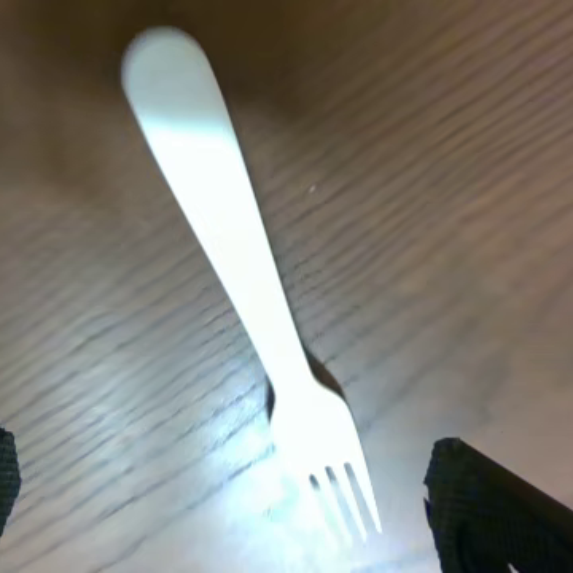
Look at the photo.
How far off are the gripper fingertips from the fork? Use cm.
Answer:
9.4 cm.
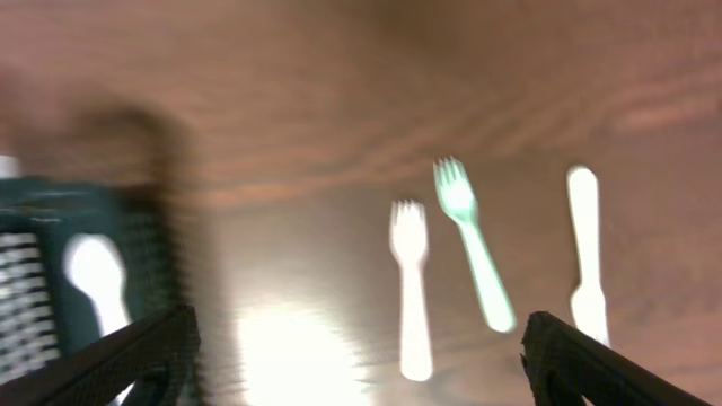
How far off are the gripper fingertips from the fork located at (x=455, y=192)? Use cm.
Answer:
24.4 cm.
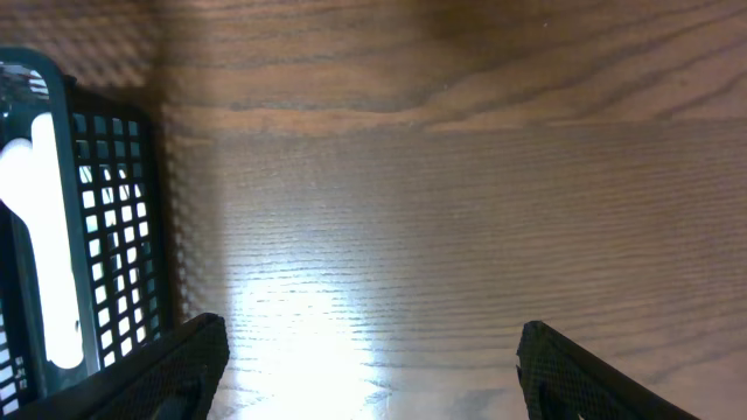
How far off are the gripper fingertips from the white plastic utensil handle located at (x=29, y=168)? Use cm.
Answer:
26.8 cm.
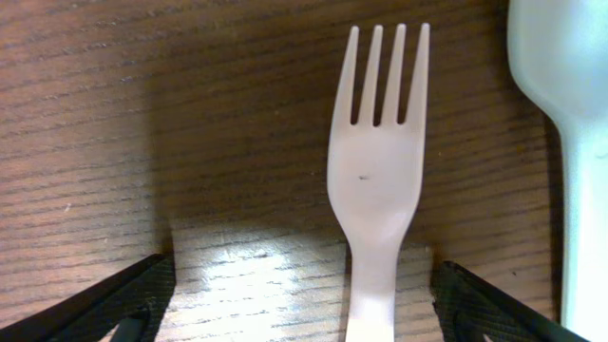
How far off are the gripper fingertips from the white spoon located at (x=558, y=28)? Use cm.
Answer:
9.6 cm.
